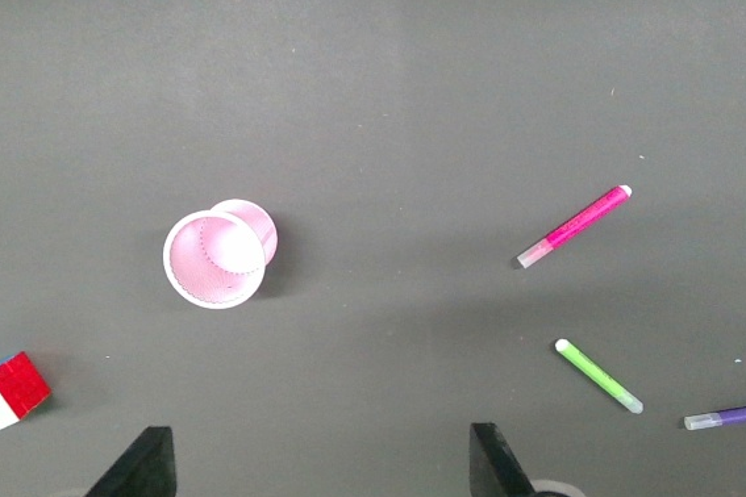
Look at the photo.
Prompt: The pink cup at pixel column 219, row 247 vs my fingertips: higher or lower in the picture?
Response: higher

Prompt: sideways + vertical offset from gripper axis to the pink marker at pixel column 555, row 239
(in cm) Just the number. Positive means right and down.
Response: (22.1, -5.7)

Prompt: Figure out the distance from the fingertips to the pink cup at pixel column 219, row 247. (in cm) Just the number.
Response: 40.7

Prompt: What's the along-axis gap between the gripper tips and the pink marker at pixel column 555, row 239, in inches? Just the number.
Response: 15.0

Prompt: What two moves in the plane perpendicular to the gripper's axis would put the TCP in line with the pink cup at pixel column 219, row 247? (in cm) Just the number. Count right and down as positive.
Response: (-13.6, -4.8)

